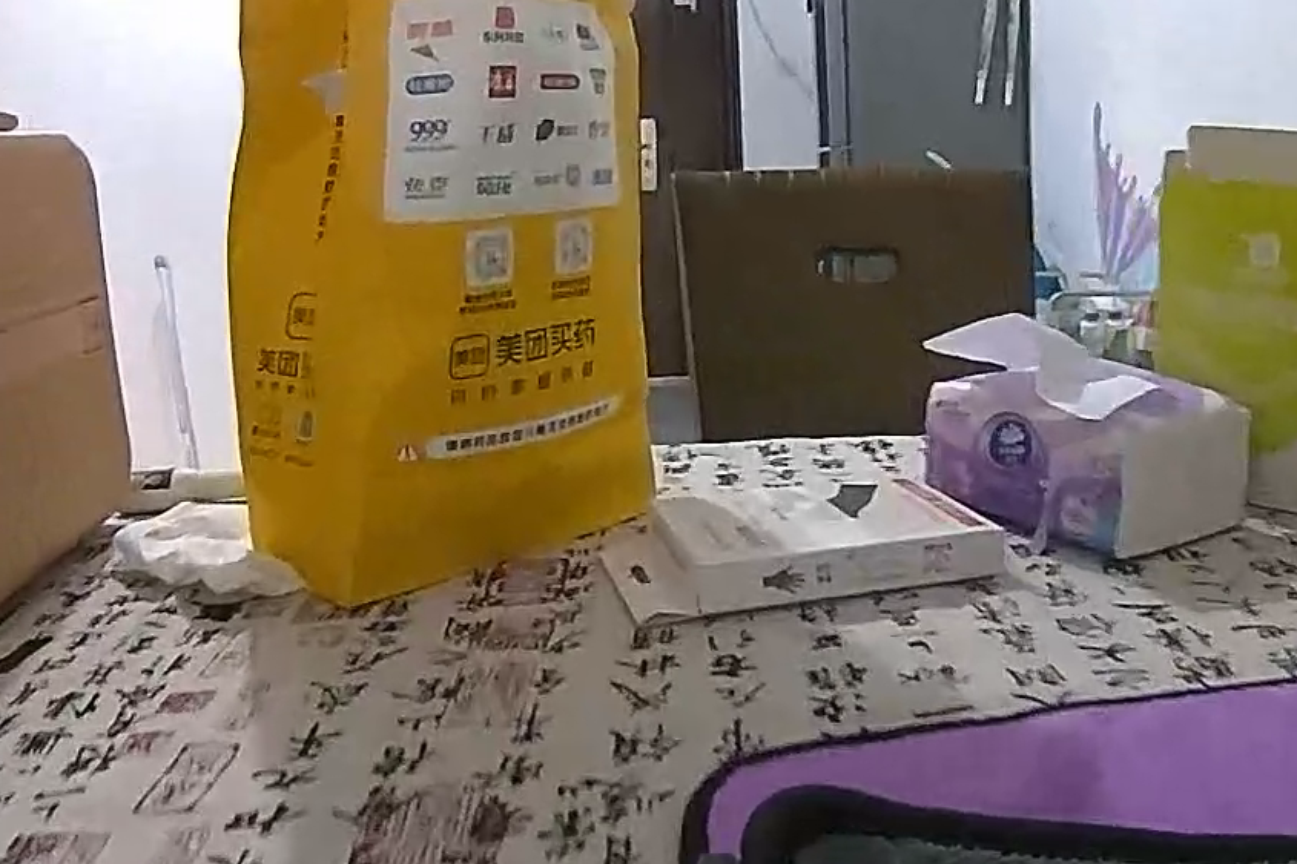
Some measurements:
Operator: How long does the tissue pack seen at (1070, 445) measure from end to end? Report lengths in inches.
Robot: 6.3 inches
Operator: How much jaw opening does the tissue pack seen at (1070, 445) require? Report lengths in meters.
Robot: 0.084 meters
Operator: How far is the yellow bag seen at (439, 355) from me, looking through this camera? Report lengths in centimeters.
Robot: 43.1 centimeters
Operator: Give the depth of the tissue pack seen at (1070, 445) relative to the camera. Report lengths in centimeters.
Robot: 47.7 centimeters
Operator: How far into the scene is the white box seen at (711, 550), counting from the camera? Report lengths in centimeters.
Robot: 44.4 centimeters
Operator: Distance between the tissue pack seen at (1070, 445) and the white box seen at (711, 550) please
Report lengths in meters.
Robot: 0.162 meters
